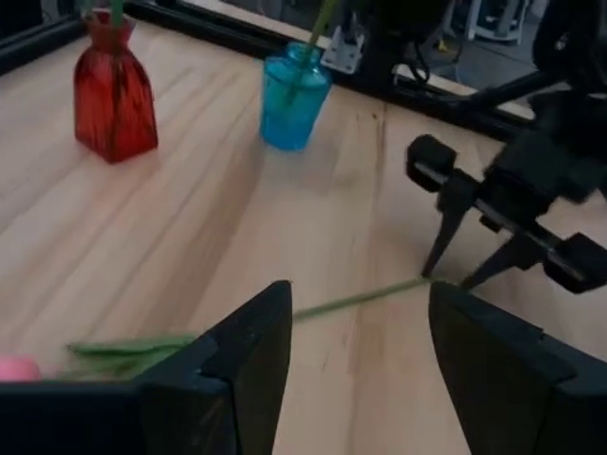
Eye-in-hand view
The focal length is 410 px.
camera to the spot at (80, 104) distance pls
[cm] Roughly 34.8 centimetres
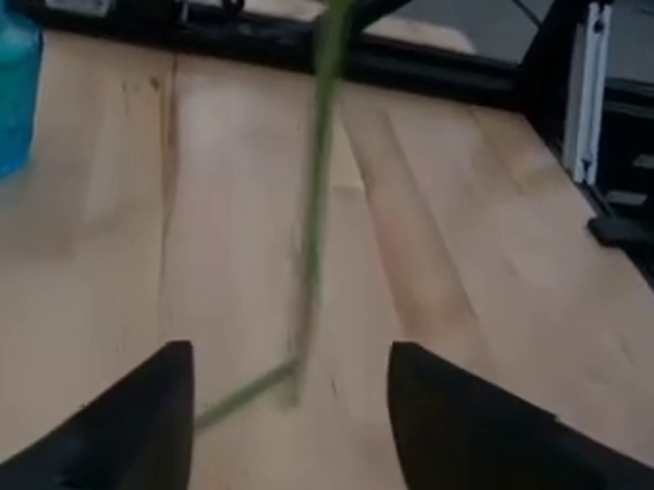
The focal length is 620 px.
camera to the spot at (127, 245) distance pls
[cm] Roughly 33.4 centimetres
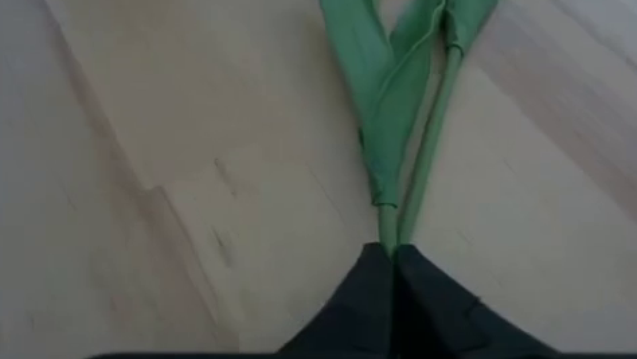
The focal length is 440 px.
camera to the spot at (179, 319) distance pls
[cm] Roughly 10.3 centimetres
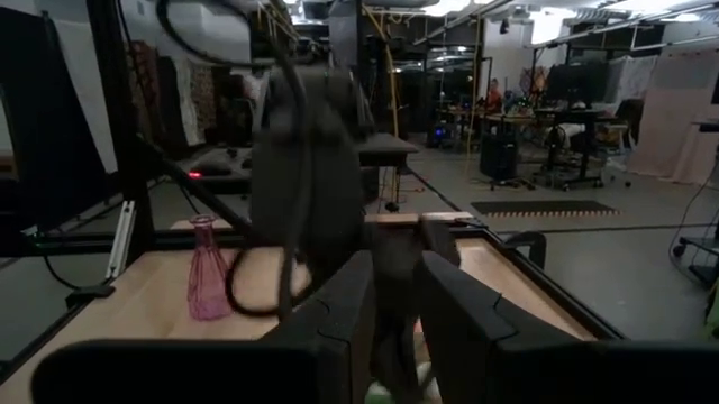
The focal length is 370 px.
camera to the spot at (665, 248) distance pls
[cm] Roughly 268.8 centimetres
